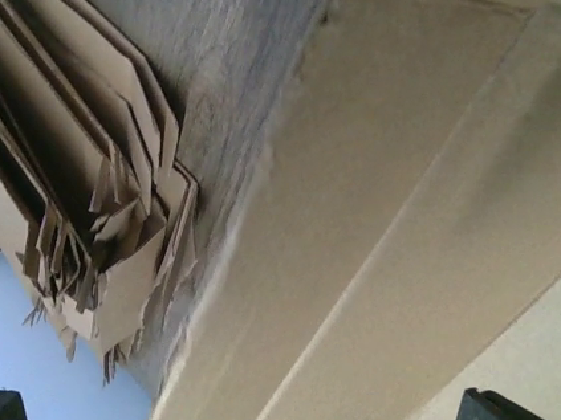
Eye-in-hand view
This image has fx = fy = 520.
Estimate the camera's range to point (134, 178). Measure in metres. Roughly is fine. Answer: It's 0.37 metres away.
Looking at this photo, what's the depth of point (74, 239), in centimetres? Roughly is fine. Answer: Point (74, 239) sits about 40 centimetres away.
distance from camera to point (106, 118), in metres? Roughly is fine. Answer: Maybe 0.38 metres.
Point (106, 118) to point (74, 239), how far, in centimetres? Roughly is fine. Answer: approx 10 centimetres
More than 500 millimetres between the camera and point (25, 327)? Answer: yes
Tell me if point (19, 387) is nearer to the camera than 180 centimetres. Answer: yes
